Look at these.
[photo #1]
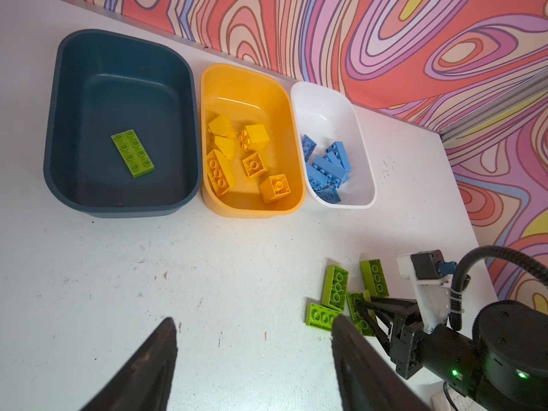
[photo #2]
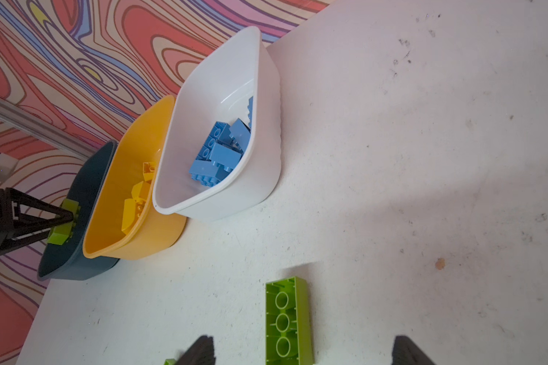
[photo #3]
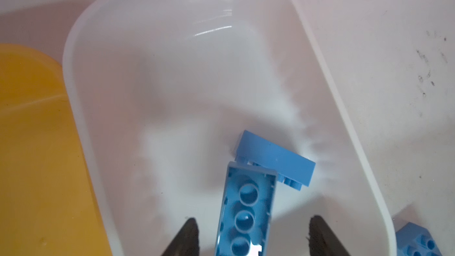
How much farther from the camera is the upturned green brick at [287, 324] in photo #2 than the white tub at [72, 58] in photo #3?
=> 6.4 cm
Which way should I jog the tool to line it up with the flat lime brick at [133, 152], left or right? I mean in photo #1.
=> left
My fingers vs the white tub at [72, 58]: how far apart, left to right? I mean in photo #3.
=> left 11.0 cm
